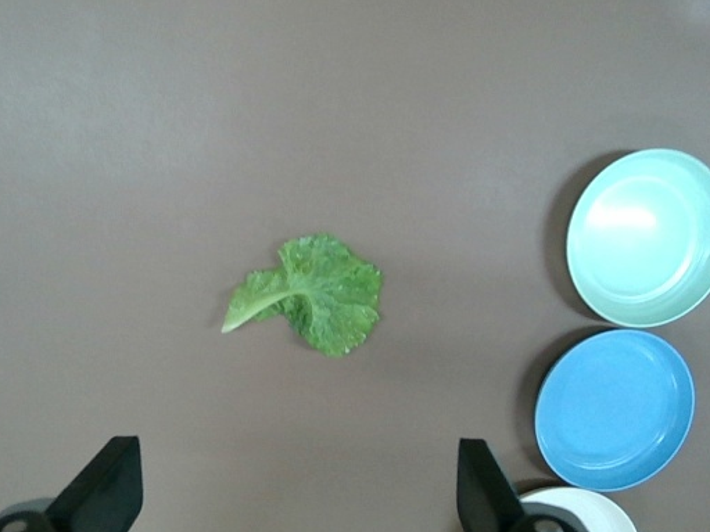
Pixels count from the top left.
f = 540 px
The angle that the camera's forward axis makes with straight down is 12°.
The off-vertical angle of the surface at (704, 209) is 62°.
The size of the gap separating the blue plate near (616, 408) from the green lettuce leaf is 212 mm.
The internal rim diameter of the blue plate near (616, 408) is 184 mm.
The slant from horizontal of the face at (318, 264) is 13°.
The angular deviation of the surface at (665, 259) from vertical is 89°.
